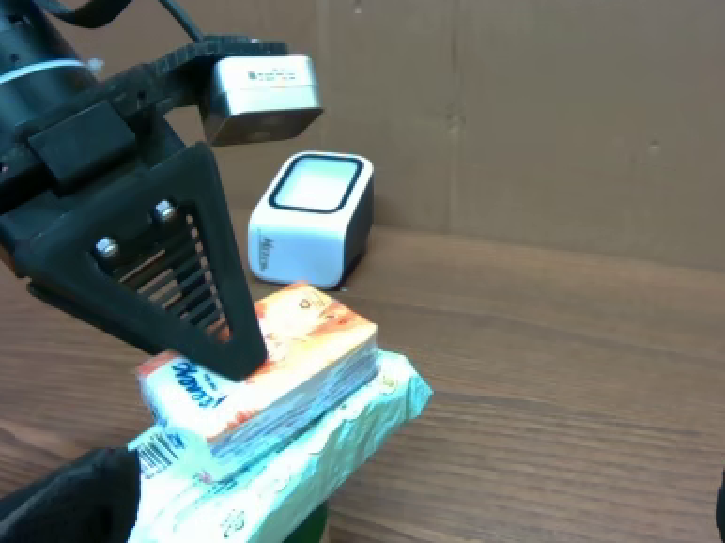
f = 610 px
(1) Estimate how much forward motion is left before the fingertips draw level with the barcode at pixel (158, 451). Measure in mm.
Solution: Close to 81 millimetres.
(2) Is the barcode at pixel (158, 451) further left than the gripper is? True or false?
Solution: true
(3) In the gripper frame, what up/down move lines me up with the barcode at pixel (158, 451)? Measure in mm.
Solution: Go 68 millimetres down.
